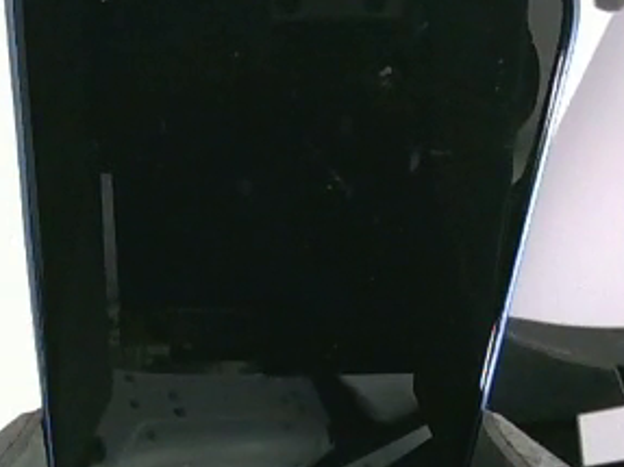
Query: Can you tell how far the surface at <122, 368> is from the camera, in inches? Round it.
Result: 5
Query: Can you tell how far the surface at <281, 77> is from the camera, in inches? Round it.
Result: 4
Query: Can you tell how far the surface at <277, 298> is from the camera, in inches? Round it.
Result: 5
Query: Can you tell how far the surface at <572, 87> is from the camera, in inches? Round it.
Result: 31
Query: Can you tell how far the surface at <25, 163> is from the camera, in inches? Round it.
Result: 4
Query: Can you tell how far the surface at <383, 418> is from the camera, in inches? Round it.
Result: 5
